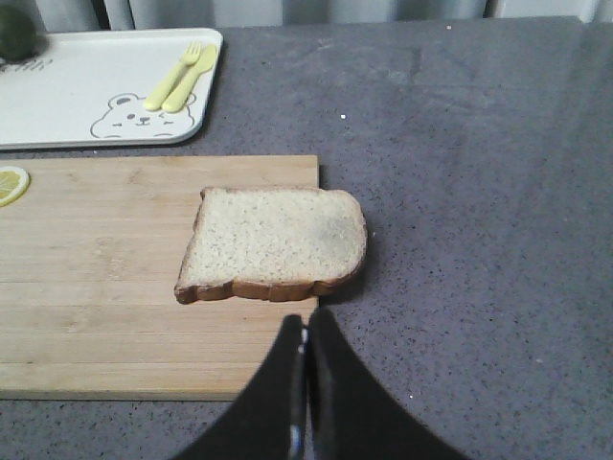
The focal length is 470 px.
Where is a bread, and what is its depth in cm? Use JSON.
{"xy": [266, 243], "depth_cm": 36.2}
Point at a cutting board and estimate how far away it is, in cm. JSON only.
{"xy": [94, 326], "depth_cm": 33.5}
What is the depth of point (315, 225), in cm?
37.2
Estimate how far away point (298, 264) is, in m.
0.35
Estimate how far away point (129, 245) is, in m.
0.39
